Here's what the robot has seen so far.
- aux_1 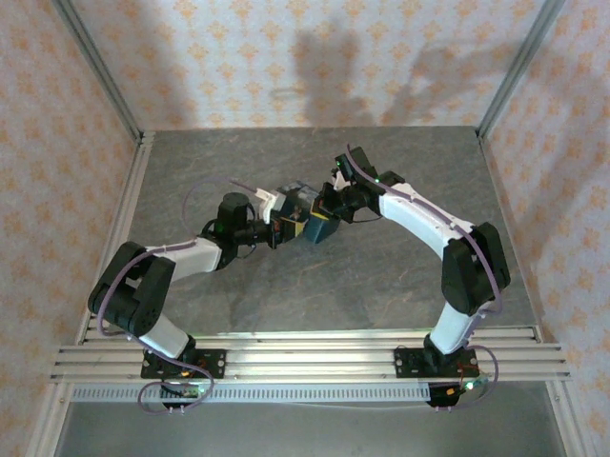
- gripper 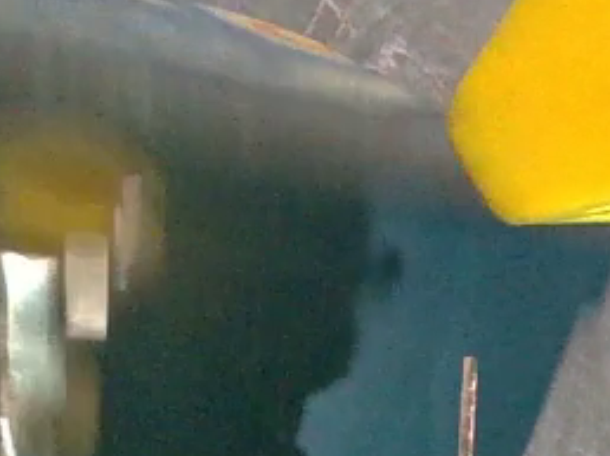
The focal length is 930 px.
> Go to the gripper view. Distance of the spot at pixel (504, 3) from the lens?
About 43.3 cm
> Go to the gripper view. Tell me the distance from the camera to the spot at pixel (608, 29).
About 8.3 cm
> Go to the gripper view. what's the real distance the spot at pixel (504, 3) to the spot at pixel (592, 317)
About 17.1 cm
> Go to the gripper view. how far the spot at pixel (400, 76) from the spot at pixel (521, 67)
About 26.8 cm
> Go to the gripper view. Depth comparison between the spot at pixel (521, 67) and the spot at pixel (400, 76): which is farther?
The spot at pixel (400, 76)
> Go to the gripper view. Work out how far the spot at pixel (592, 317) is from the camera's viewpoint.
About 33.3 cm
